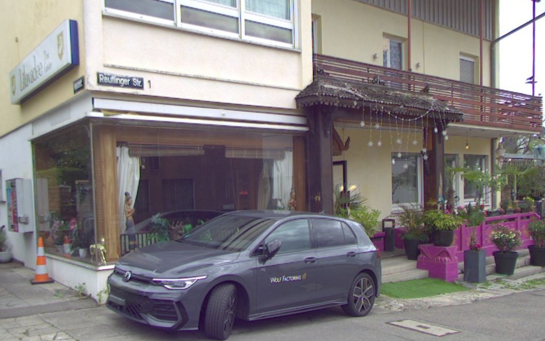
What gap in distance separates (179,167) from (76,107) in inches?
202

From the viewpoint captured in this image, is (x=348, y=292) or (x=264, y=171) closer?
(x=348, y=292)

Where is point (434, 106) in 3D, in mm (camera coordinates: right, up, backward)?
(3473, 1300, -11358)

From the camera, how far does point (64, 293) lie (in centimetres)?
720

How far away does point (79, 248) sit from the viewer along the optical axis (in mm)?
7971

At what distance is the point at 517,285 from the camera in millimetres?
11465

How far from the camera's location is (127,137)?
7.55 m

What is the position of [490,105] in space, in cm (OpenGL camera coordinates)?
(584, 166, -1437)

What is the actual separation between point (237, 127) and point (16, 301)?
4399mm

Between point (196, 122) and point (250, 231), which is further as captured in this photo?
point (196, 122)

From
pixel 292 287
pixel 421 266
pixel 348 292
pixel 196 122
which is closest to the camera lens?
pixel 292 287

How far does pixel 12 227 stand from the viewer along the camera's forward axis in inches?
376

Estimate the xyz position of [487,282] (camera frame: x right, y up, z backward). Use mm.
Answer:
(4772, -2433, -11542)

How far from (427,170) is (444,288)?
3.07 metres

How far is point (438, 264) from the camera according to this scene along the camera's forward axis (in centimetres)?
1148

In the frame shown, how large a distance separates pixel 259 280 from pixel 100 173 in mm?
3081

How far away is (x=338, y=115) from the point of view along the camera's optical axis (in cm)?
983

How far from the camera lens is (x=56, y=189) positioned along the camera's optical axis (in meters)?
11.1

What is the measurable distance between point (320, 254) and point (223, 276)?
1.70 m

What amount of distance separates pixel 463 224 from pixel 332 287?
611cm

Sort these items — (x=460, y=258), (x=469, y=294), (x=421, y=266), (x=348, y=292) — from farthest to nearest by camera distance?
(x=460, y=258), (x=421, y=266), (x=469, y=294), (x=348, y=292)

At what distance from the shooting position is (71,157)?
9.54m

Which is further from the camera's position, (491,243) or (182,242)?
(491,243)
